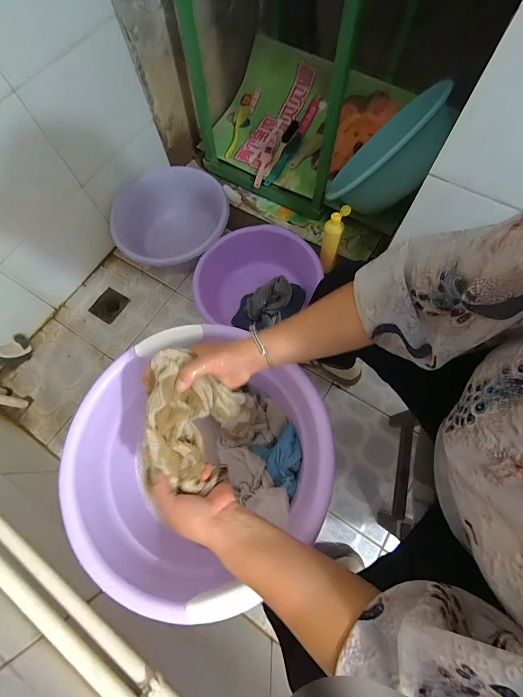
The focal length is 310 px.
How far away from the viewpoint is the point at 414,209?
0.576 meters

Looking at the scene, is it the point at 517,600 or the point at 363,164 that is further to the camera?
the point at 363,164

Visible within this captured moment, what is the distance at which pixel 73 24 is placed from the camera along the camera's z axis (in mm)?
754

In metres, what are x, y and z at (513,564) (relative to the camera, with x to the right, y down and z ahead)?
(0.192, 0.165, 0.234)

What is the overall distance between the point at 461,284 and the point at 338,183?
2.865ft

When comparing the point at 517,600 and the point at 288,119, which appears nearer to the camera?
the point at 517,600

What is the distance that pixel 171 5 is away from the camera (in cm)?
85.9

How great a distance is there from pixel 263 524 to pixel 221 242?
2.486 feet

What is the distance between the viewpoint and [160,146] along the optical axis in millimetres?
1063

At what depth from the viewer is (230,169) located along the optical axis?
111.9 centimetres

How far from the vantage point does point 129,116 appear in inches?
37.46

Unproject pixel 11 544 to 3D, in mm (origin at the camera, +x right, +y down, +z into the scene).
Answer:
(-359, 282, 442)

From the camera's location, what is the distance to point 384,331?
1.244 feet

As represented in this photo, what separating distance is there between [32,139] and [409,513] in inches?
51.75

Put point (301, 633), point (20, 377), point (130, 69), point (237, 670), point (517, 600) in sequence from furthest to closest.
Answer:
point (20, 377) → point (130, 69) → point (237, 670) → point (301, 633) → point (517, 600)

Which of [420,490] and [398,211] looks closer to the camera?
[420,490]

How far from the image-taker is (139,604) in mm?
389

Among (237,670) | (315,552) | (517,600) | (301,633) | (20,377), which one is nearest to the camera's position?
(517,600)

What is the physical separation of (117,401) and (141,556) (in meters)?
0.233

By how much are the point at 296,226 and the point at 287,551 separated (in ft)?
3.210

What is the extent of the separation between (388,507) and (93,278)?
114.7cm

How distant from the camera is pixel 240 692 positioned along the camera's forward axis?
505 mm

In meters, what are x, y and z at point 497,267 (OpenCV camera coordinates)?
(0.184, -0.063, 0.241)
